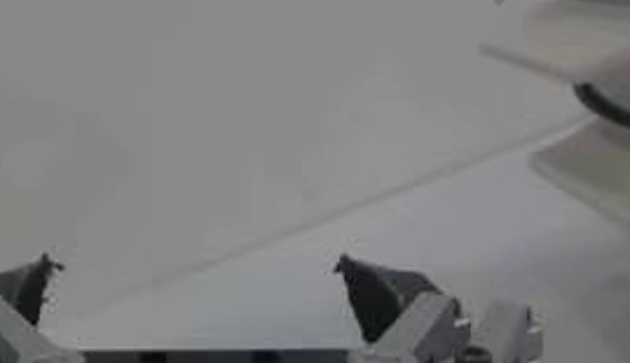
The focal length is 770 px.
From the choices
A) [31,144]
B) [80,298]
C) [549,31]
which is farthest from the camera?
[80,298]

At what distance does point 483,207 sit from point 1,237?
1.276 ft

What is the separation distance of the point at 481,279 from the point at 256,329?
0.155 m

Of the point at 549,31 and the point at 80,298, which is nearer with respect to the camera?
the point at 549,31

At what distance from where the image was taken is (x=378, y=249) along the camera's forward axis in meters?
0.620

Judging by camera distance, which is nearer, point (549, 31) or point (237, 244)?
point (549, 31)

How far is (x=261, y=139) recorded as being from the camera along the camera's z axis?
65.4cm

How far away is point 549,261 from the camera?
1.806 ft

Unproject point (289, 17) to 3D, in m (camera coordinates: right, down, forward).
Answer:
(-0.022, -0.133, 0.627)

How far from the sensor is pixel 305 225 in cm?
68.9

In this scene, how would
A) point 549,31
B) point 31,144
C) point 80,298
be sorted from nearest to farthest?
1. point 549,31
2. point 31,144
3. point 80,298

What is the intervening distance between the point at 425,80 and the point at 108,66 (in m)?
0.268

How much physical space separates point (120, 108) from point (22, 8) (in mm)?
113

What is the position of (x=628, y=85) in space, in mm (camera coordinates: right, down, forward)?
(123, -40, 338)

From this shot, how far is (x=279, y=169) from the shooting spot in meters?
0.668

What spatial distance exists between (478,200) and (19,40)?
0.383 m

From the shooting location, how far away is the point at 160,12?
1.954 feet

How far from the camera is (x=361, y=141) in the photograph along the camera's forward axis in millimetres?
681

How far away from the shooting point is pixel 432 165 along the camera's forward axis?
706 millimetres

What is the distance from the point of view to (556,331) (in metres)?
0.483

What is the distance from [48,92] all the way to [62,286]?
171mm

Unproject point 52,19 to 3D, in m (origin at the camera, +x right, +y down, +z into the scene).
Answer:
(-0.205, -0.126, 0.572)
